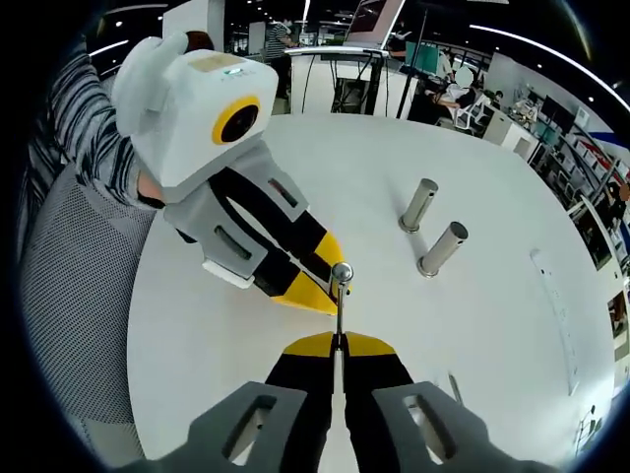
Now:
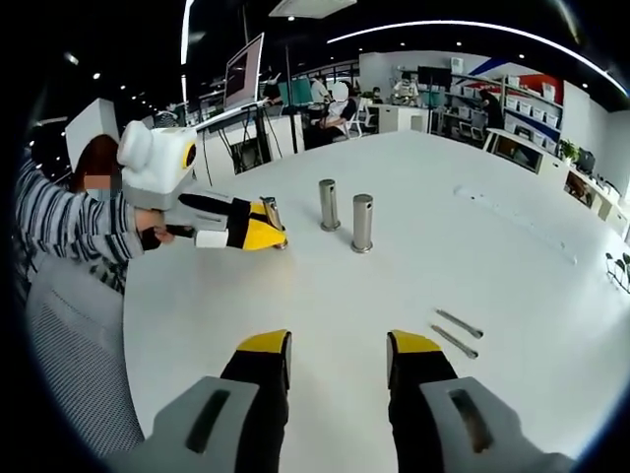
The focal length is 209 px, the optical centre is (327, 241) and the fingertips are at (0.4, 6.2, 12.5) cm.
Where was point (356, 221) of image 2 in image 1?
[438, 245]
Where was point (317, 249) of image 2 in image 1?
[387, 248]
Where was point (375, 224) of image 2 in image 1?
[453, 257]
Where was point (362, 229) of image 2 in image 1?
[439, 256]
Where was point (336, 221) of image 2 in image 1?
[416, 224]
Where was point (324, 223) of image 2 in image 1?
[404, 218]
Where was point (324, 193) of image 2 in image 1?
[421, 193]
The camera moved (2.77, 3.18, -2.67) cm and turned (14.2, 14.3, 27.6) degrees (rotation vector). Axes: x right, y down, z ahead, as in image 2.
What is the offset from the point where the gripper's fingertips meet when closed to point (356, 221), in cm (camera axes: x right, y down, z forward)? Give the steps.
Same point in image 1: (438, 245)
Lens distortion: too large to triangulate
Depth by eye ≈ 21.5 cm
Right of the camera = (x - centre x) * depth / focal length = (356 - 327) * 21.5 / 209 = 3.0 cm
Down from the camera = (y - centre y) * depth / focal length = (221 - 241) * 21.5 / 209 = -2.1 cm
From the fingertips = (right, down, depth) - fingertips = (3.0, -2.1, 21.5) - (0.4, 6.2, 12.5) = (2.6, -8.3, 9.0) cm
Is that point where the fingertips would close? no
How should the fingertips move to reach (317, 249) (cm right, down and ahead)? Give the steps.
Same point in image 1: (387, 248)
Lens distortion: small
With the camera's turn undone = (387, 248) rotated by (-14.2, -14.3, -27.6) degrees = (344, 282)
Parallax in y = 282 - 249 = 33 px
Pixels from centre = 282 - 241 = 41 px
Depth = (focal length * move down - pixels from centre * move ahead) / parallax = (209 * 3.18 - 41 * (-2.67)) / 33 = (664.62 - (-109.47)) / 33 = 774.09 / 33 = 23.5 cm
Right of the camera = (x - centre x) * depth / focal length = (317 - 327) * 23.5 / 209 = -1.1 cm
Down from the camera = (y - centre y) * depth / focal length = (249 - 241) * 23.5 / 209 = 0.9 cm
From the fingertips = (right, down, depth) - fingertips = (-1.1, 0.9, 23.5) - (0.4, 6.2, 12.5) = (-1.5, -5.3, 11.0) cm
Is that point where the fingertips would close? no
